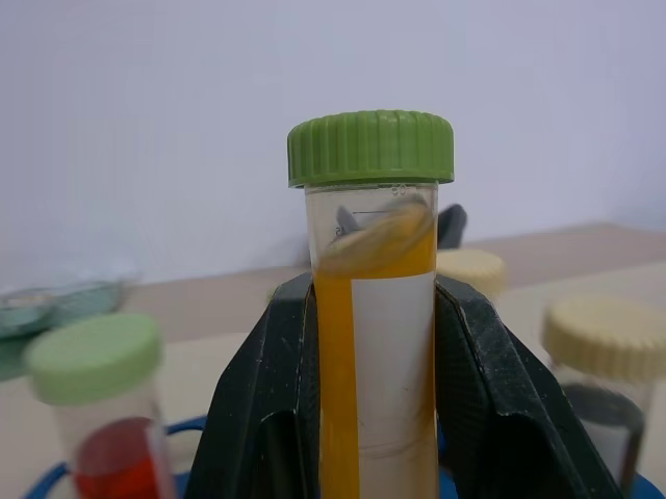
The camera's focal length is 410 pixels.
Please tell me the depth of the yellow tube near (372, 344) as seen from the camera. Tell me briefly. Looking through the camera, the yellow tube near (372, 344) is about 3.1 in away.
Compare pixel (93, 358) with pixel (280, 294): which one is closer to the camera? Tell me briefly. Comparing pixel (93, 358) and pixel (280, 294), the smaller distance from the camera belongs to pixel (280, 294).
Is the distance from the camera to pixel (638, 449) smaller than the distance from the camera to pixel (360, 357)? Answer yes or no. no
